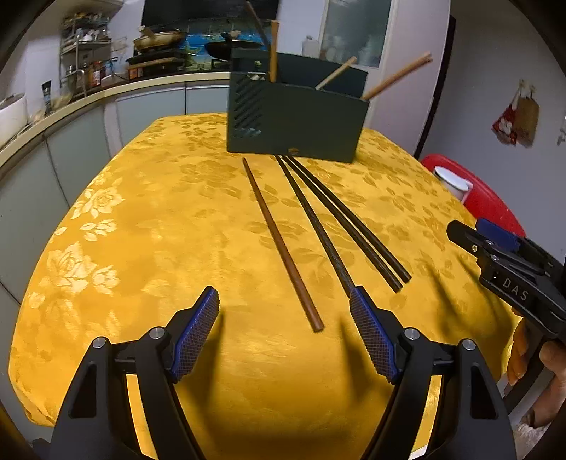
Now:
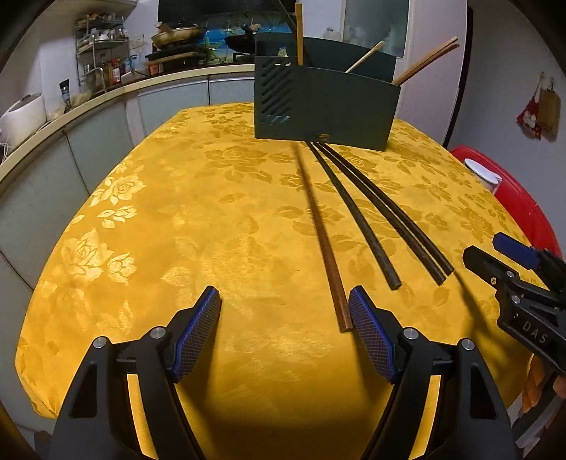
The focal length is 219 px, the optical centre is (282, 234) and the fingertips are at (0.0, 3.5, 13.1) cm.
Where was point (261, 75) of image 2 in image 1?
[235, 91]
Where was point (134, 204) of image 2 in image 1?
[114, 218]
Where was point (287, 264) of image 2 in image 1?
[254, 275]
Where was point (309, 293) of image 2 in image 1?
[273, 302]
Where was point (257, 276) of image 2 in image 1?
[227, 287]
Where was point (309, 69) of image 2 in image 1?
[281, 86]
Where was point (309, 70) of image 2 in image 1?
[280, 86]
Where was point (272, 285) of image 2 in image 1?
[240, 295]
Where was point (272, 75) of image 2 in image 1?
[245, 92]
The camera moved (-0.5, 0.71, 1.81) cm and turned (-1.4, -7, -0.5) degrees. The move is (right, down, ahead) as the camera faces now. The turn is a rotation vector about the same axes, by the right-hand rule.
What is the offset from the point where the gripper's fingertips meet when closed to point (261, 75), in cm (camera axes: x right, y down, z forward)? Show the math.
Same point in image 1: (235, 91)
Lens distortion: too large to triangulate
Depth ≈ 23.1 cm
Right of the camera ≈ -2.8 cm
Down from the camera ≈ -21.0 cm
From the fingertips = (right, down, depth) − fingertips = (-2.8, -21.0, 23.1) − (0.0, 3.5, 13.1) = (-2.8, -24.5, 10.0) cm
Between the fingers? no
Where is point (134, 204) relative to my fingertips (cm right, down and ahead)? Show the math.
Same point in image 1: (114, 218)
Lens distortion: too large to triangulate
Depth ≈ 18.3 cm
Right of the camera ≈ -15.1 cm
Down from the camera ≈ -3.1 cm
From the fingertips = (right, down, depth) − fingertips = (-15.1, -3.1, 18.3) − (0.0, 3.5, 13.1) = (-15.1, -6.6, 5.2) cm
Between the fingers? no
